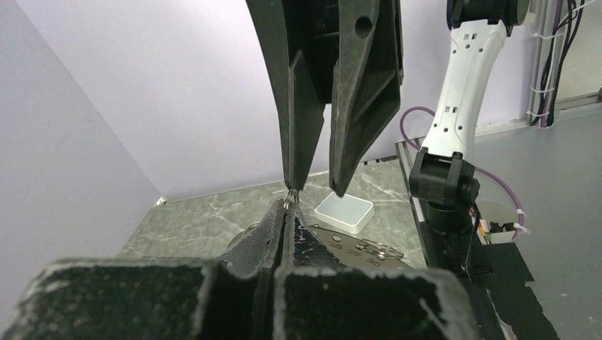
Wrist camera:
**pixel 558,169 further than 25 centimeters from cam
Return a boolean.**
True

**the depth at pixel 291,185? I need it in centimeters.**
16.1 centimeters.

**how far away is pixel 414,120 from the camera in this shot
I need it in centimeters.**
72.7 centimeters.

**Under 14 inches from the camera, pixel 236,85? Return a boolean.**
False

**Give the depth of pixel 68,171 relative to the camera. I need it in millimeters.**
682 millimeters.

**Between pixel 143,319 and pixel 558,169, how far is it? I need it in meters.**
0.698 meters.

